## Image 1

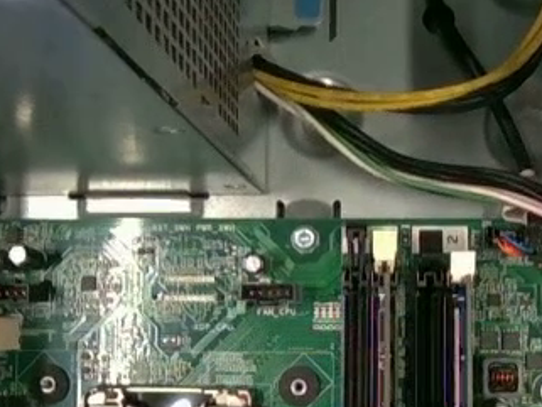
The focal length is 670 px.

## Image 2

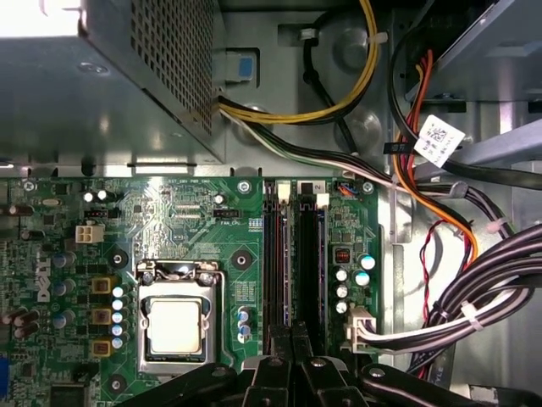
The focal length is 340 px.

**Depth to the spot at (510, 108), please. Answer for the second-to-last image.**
8 inches

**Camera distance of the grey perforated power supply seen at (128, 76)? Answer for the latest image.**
3 inches

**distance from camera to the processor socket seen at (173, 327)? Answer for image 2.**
8 inches

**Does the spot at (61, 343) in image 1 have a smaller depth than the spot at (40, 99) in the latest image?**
no

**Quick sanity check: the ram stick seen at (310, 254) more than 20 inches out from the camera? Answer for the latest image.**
no

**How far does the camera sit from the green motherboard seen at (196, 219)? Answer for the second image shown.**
8 inches

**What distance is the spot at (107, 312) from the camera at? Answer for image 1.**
8 inches

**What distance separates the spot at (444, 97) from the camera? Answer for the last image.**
8 inches

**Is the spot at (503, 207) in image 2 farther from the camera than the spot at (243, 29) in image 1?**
yes

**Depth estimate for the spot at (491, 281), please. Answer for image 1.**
7 inches

